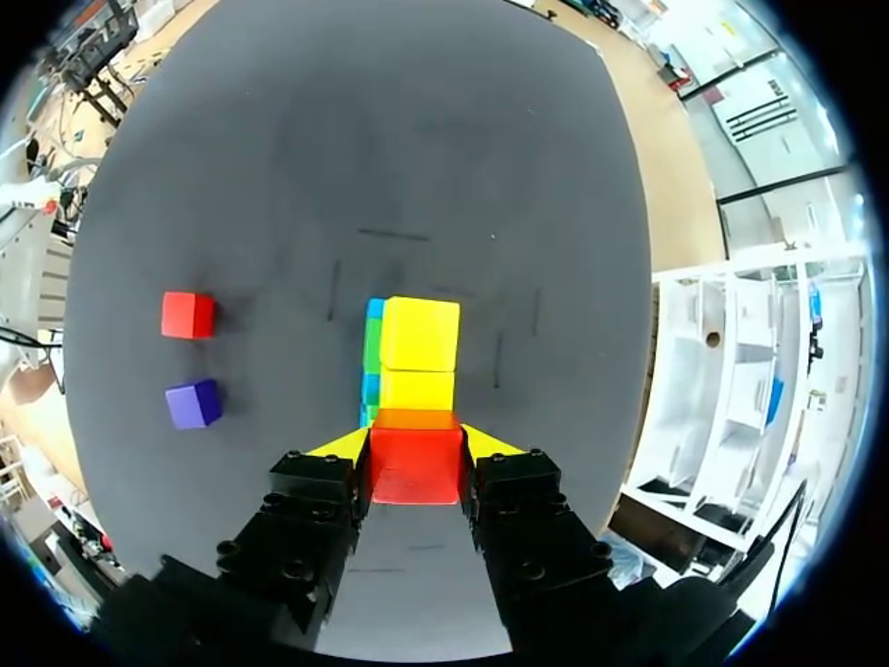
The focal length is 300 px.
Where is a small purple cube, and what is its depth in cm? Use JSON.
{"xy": [192, 402], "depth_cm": 14.6}
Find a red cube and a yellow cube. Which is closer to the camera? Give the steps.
Red cube: pixel (186, 313), depth ≈ 14.6 cm
Yellow cube: pixel (421, 327), depth ≈ 12.1 cm
Compare the depths: 12.1 < 14.6
Closer to the camera: yellow cube
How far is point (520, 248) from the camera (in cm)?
23.1
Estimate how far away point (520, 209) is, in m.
0.23
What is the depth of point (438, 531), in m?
0.21
